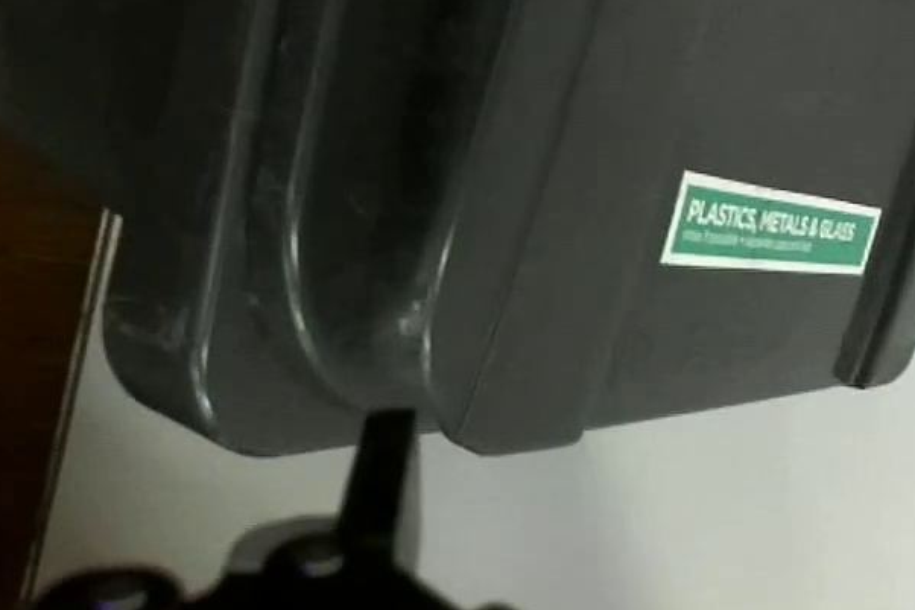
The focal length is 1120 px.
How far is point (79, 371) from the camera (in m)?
1.319
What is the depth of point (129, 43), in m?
0.342
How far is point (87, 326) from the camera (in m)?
1.303
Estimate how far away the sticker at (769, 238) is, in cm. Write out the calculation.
True size ≈ 3.1 cm
Endpoints: (763, 271), (779, 190)
Size in pixels = √((779 − 763)² + (271 − 190)²) = 83 px
Depth = focal length × true size / size in pixels = 1120 × 3.1 / 83 = 41.8 cm
